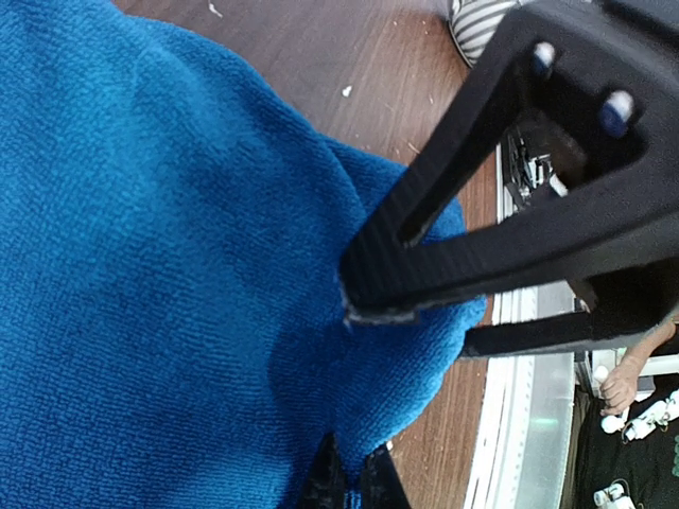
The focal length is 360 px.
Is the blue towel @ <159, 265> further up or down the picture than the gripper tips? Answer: Up.
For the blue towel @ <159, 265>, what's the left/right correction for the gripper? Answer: 4.2 cm to the left.
